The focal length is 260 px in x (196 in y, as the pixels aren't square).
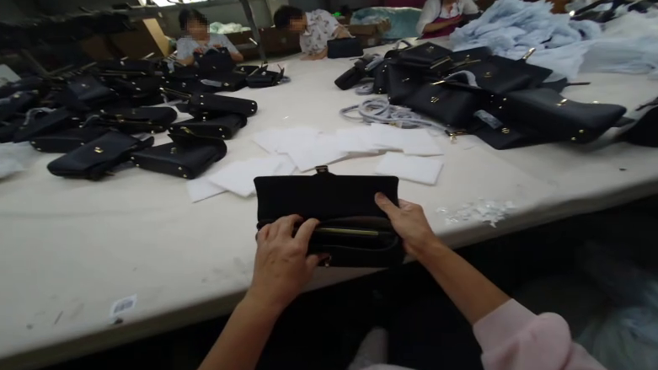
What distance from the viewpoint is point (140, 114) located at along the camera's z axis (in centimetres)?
102.5

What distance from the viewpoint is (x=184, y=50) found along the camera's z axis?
1683 millimetres

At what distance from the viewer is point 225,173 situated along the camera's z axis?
2.427 feet

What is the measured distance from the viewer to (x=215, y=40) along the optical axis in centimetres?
166.2

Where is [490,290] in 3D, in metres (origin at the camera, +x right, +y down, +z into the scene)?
(0.194, 0.163, 0.356)

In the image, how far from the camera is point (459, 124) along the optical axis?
0.798 metres

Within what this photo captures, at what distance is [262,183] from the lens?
0.444 m

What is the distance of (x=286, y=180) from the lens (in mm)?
438

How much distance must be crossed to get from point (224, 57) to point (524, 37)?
1637 mm

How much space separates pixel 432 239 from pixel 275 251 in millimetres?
213

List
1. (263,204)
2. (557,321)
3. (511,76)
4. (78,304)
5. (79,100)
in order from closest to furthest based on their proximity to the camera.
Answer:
(557,321) < (263,204) < (78,304) < (511,76) < (79,100)

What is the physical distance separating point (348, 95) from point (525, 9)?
3.236ft

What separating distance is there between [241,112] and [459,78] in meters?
0.778

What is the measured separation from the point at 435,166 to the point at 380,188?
316 mm

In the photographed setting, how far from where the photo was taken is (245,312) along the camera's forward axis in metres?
0.337

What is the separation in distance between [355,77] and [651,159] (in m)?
0.969

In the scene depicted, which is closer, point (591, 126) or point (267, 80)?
point (591, 126)

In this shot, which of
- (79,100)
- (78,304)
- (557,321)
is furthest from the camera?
(79,100)

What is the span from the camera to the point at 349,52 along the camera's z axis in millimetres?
1521

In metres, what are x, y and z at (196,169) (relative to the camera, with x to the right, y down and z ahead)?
(-0.373, -0.061, 0.733)

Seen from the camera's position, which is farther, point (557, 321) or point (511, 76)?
point (511, 76)

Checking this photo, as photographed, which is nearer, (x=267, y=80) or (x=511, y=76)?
(x=511, y=76)

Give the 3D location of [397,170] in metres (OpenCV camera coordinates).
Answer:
(0.174, -0.053, 0.675)
